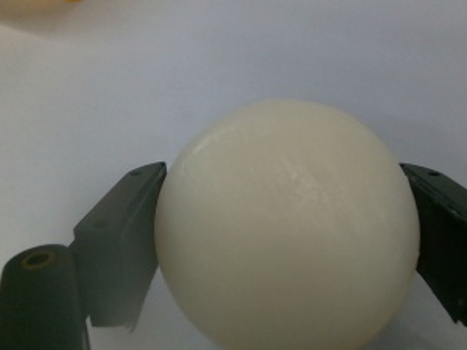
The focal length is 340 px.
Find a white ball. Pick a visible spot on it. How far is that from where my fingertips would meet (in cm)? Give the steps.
Where the fingertips would meet: pixel (278, 182), depth ≈ 11.2 cm
White ball: pixel (287, 227), depth ≈ 6.8 cm
Ahead = object depth − fingertip depth = 6.8 − 11.2 = -4.4 cm
Right of the fingertips ≈ -0.2 cm
Down from the fingertips ≈ 0.6 cm
Total distance = √(ahead² + right² + down²) = √((-4.4)² + (-0.2)² + 0.6²) = 4.4 cm
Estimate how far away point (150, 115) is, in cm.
15.8
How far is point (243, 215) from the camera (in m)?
0.069
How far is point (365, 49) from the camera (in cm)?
15.5
